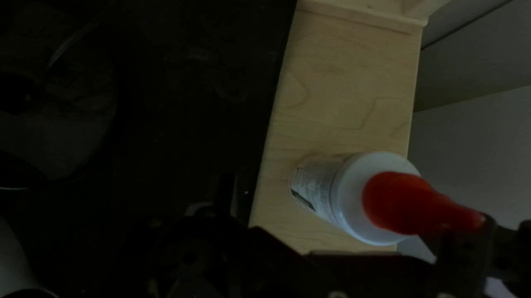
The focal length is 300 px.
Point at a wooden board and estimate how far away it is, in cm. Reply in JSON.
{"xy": [343, 102], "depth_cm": 23.3}
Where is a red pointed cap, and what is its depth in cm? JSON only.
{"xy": [408, 209], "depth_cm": 10.7}
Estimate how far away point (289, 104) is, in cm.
22.6
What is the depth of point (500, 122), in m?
0.527
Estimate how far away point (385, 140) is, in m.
0.238
